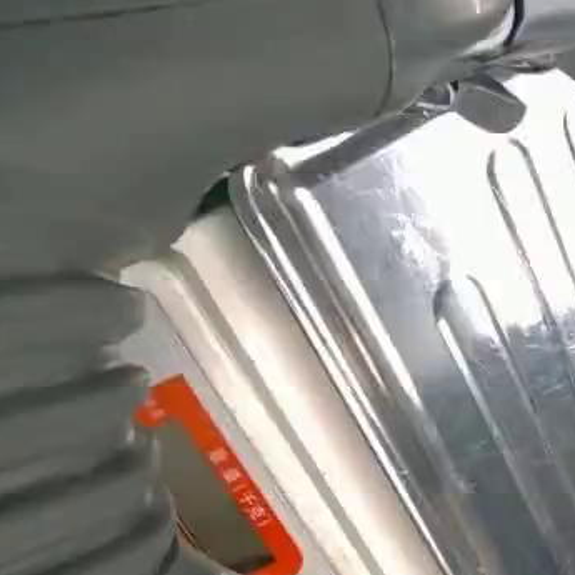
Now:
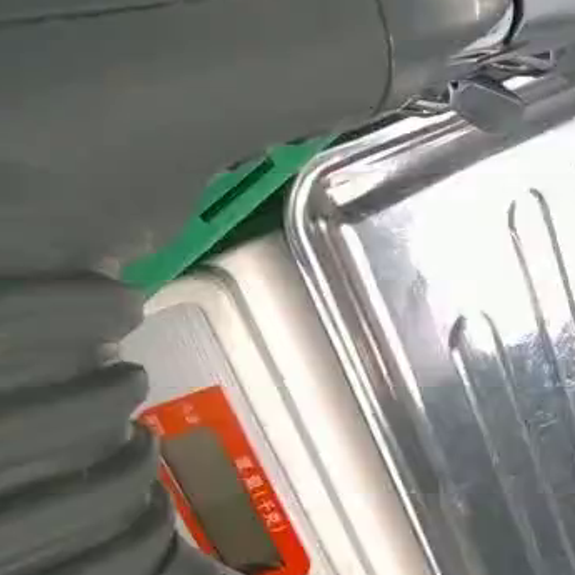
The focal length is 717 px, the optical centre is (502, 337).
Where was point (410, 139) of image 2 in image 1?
hidden
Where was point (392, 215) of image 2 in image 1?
[356, 176]
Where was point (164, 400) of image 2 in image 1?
hidden
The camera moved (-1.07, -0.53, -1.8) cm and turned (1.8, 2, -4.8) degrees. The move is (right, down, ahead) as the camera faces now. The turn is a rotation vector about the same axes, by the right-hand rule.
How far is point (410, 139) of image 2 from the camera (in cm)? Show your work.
Match in image 1: hidden, so can't triangulate
Depth ≈ 21.9 cm
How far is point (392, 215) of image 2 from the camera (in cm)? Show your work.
Match in image 1: (356, 176)
Lens distortion: small
Without the rotation = (356, 176) rotated by (-1.8, -2, 4.8) degrees = (344, 186)
Parallax in x = 344 − 392 = -48 px
Pixels from centre = 344 − 502 = -158 px
Depth = (focal length × move right − pixels from centre × move ahead) ÷ parallax = (717 × (-1.07) − (-158) × (-1.8)) ÷ (-48) = (-767.19 − 284.4) ÷ (-48) = -1051.59 ÷ (-48) = 21.9 cm
